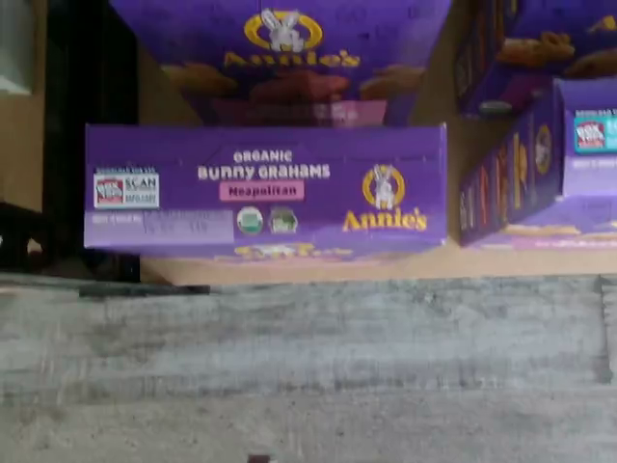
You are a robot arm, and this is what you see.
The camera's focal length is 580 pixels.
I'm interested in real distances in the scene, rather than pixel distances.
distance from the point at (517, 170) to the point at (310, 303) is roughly ten inches
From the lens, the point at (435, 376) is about eighteen inches away.
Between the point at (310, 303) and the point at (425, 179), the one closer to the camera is the point at (425, 179).
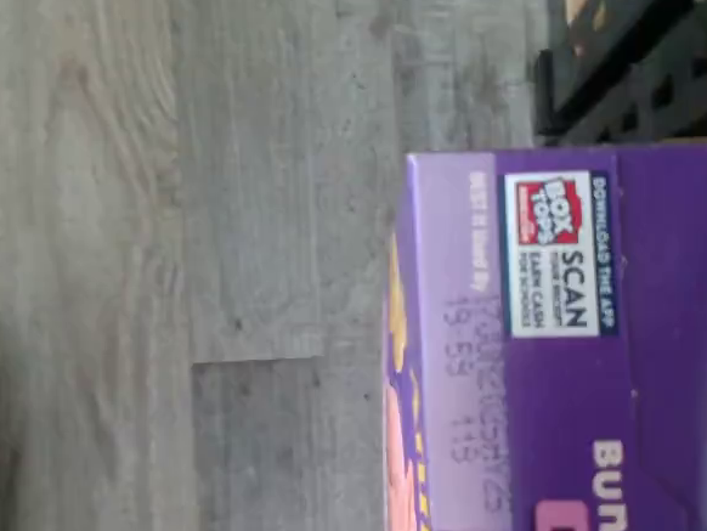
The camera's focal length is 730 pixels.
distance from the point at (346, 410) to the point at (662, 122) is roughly ten inches
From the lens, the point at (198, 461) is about eighteen inches away.
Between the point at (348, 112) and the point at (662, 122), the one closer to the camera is the point at (662, 122).
